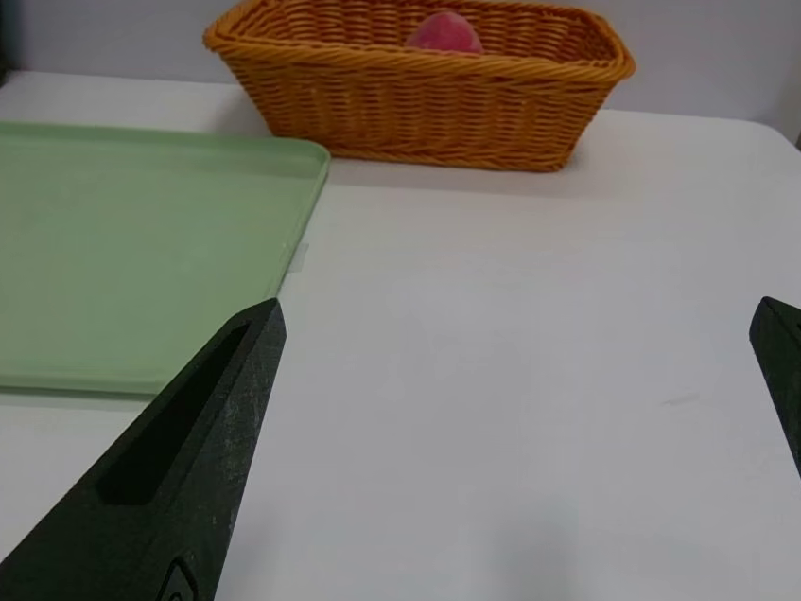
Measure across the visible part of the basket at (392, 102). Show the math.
Actual size ≈ 25.6 cm
Opposite edges: (233, 71), (611, 91)
Apparent size = √((611 − 233)² + (91 − 71)²) = 379 px
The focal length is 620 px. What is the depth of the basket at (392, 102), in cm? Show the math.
Depth = focal length × actual size / apparent size = 620 × 25.6 / 379 = 41.9 cm
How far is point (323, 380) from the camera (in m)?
0.279
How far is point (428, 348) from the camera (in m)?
0.303
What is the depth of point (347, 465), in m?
0.243
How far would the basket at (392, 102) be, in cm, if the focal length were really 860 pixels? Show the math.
Depth = focal length × actual size / apparent size = 860 × 25.6 / 379 = 58.1 cm
